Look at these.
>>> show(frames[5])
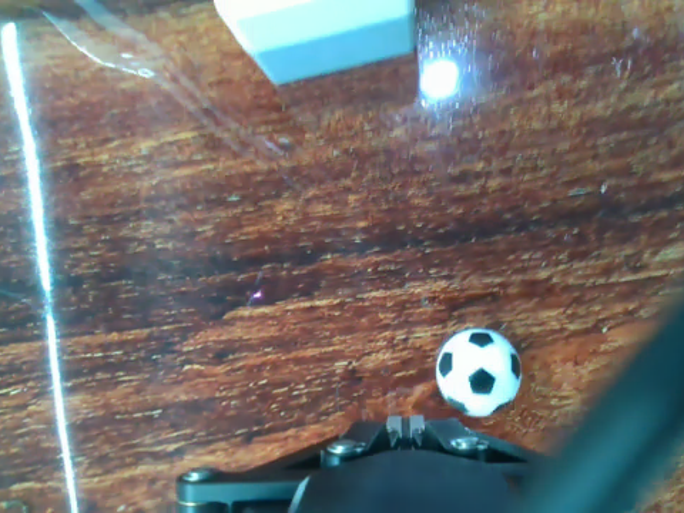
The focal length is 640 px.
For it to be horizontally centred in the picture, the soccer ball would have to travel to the left.
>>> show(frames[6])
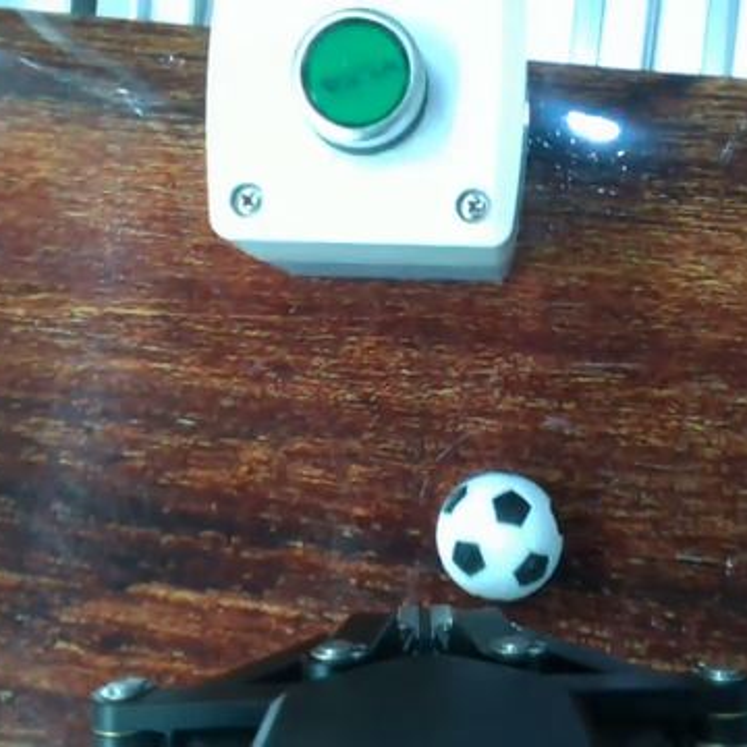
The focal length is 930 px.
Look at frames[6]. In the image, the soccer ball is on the right.
